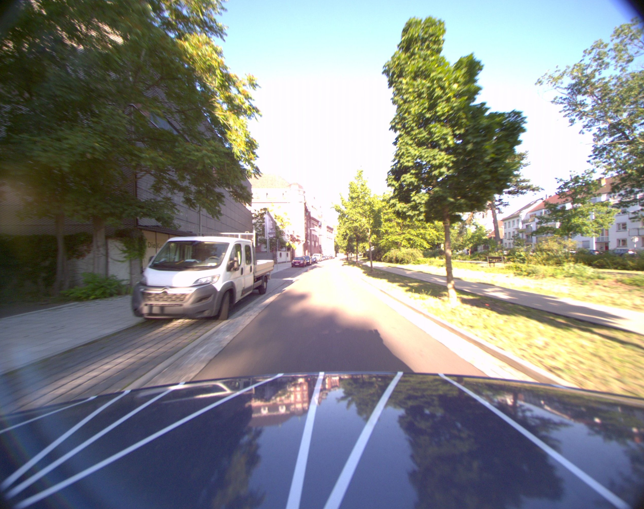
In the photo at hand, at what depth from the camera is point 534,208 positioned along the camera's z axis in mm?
65088

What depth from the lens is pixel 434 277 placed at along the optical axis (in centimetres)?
1469

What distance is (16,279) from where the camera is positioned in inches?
330

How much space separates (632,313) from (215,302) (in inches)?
410

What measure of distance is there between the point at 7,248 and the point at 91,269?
282cm

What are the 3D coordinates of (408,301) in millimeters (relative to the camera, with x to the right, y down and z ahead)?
(2973, 1643, 8020)

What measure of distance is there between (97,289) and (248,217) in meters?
34.2

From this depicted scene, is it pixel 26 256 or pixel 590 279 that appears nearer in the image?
pixel 26 256

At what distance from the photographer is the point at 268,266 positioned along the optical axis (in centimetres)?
1006

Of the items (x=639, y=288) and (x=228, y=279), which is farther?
(x=639, y=288)

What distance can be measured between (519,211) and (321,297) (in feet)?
292

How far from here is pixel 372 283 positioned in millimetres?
13163

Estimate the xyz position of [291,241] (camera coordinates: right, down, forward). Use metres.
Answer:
(-6.99, -2.96, 52.25)

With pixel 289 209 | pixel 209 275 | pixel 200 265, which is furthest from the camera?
pixel 289 209

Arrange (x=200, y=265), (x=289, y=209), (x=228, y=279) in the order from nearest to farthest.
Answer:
(x=228, y=279) → (x=200, y=265) → (x=289, y=209)

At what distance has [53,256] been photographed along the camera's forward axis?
27.7 feet

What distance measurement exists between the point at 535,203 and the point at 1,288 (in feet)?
314

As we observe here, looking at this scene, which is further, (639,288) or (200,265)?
(639,288)

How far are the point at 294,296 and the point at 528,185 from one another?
46558mm

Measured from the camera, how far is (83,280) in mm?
7867

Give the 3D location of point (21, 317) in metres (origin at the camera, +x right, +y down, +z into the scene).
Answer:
(-8.30, 1.75, 6.37)

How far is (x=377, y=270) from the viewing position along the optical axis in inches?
864

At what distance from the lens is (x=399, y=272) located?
61.6 feet
